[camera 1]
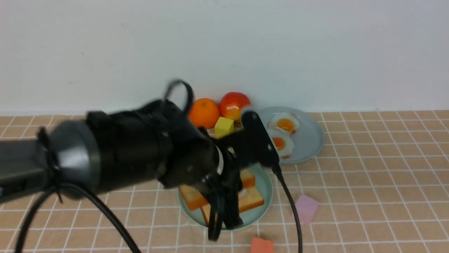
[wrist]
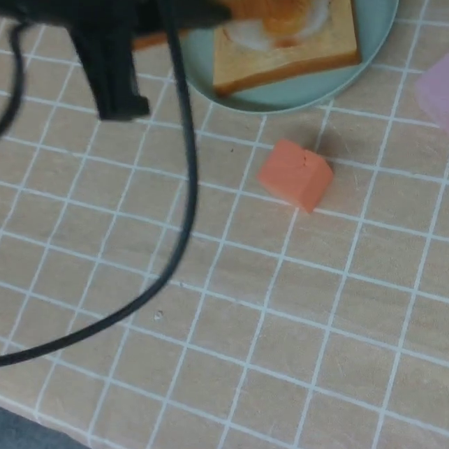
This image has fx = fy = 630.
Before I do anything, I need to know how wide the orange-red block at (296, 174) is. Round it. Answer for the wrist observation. 5cm
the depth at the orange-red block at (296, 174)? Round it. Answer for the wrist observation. 43cm
